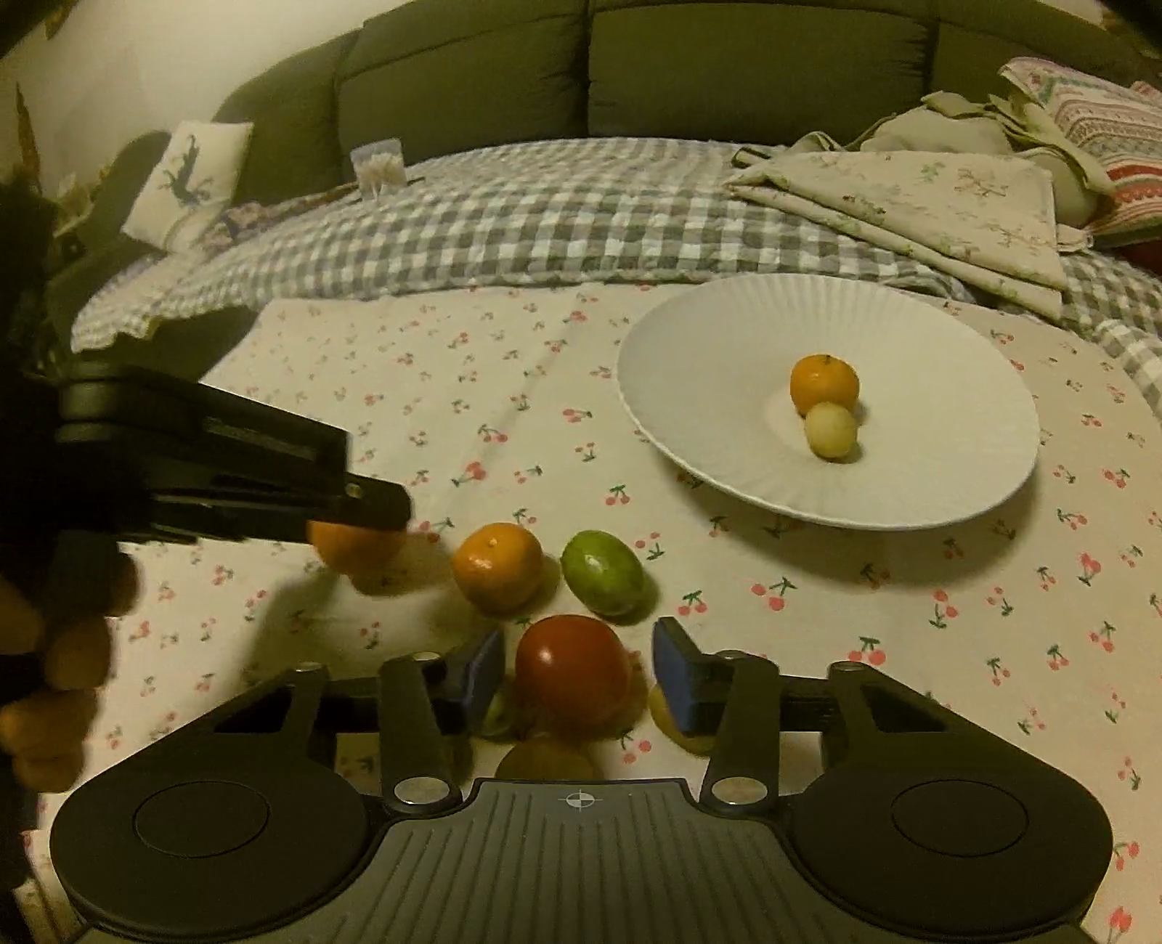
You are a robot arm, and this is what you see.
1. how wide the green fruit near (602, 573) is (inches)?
1.0
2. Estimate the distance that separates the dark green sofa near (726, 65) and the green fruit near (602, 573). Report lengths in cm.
86.1
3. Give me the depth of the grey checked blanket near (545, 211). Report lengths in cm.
42.4
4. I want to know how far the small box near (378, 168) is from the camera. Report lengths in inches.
23.4
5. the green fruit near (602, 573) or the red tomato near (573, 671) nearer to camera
red tomato
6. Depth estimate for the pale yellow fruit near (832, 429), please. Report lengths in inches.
8.9
